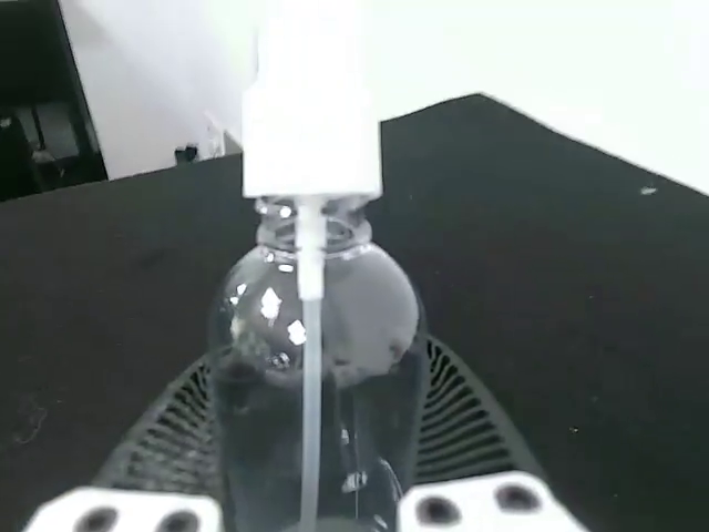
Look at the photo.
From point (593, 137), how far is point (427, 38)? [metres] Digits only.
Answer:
0.203
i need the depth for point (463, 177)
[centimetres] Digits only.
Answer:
30.2
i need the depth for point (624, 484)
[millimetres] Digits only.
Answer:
161
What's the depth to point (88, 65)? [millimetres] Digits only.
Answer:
1431
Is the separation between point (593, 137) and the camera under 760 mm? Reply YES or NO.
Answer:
YES.
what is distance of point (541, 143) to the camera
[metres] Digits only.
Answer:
0.335
